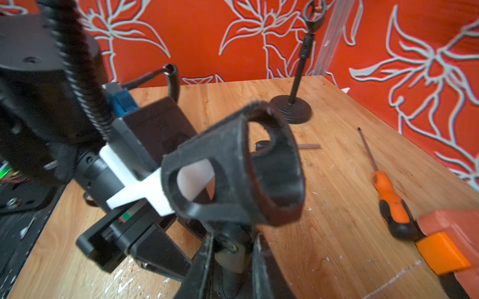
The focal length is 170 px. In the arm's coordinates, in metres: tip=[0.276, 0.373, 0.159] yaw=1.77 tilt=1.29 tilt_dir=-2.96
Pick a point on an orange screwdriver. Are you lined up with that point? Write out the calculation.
Orange screwdriver: at (388, 197)
Spot straight below the gripper: (227, 292)
Gap right in the picture ≈ 0.245 m
Gap up in the picture ≈ 0.106 m
Picture right, in the arm's axes = (cos(yaw), sin(yaw)) = (cos(1.77), sin(1.77)) = (-0.198, 0.980)
Picture up, in the arm's axes = (-sin(yaw), cos(yaw)) = (-0.980, -0.198)
Move = gap right × picture right + gap up × picture up = 0.245 × (-0.198, 0.980) + 0.106 × (-0.980, -0.198) = (-0.152, 0.219) m
Target = tip + move = (0.276, 0.373) + (-0.152, 0.219) = (0.124, 0.592) m
Distance to move = √((-0.152)² + 0.219²) = 0.267 m
Lined up (within 0.02 m)? 0.267 ≥ 0.02, so no
